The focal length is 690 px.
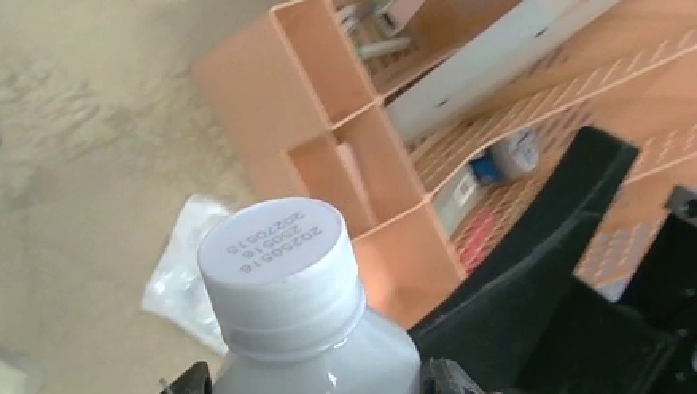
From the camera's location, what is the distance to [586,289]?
0.759 feet

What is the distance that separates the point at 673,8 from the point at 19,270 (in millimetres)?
559

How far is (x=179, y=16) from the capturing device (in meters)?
0.500

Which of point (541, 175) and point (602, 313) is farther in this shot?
point (541, 175)

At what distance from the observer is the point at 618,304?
229 millimetres

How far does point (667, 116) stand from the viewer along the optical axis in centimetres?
64.2

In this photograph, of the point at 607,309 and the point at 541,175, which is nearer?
the point at 607,309

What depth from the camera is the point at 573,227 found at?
221mm

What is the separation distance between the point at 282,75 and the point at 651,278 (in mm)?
289

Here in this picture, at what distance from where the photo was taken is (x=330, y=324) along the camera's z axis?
0.124 m

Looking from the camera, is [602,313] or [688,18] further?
[688,18]

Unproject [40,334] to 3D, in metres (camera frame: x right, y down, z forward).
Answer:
(-0.163, 0.073, 0.361)

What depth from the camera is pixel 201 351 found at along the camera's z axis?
16.92 inches

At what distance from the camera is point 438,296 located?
52.9 centimetres

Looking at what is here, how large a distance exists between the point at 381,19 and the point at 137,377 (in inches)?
16.62

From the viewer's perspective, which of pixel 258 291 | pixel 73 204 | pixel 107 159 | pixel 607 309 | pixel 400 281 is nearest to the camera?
pixel 258 291

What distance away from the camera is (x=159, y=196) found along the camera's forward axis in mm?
443

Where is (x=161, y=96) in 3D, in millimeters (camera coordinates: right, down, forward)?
(-124, -66, 467)

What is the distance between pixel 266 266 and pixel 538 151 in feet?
2.054

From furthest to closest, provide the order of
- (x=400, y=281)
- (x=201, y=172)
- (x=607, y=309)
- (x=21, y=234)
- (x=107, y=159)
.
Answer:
(x=400, y=281)
(x=201, y=172)
(x=107, y=159)
(x=21, y=234)
(x=607, y=309)

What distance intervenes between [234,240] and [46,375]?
0.279 meters

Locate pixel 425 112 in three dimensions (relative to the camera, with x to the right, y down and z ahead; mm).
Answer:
(57, -61, 508)

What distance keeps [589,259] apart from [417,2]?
30.5cm
